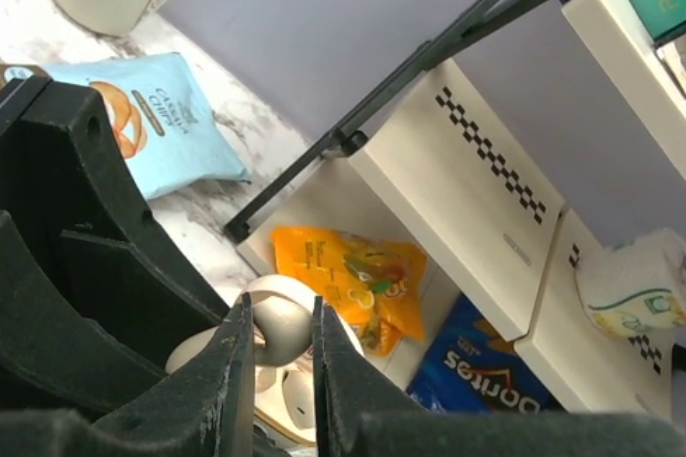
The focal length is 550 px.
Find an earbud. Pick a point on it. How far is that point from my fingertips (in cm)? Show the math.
Where the fingertips would meet: pixel (285, 315), depth ≈ 14.9 cm
Earbud: pixel (296, 383), depth ≈ 16.5 cm
Forward = object depth - fingertip depth = 16.5 - 14.9 = 1.6 cm
Right of the fingertips ≈ 0.3 cm
Down from the fingertips ≈ 2.3 cm
Straight-line distance = √(forward² + right² + down²) = √(1.6² + 0.3² + 2.3²) = 2.8 cm
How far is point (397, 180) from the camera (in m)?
0.482
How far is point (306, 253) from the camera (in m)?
0.598
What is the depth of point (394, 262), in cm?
63.5
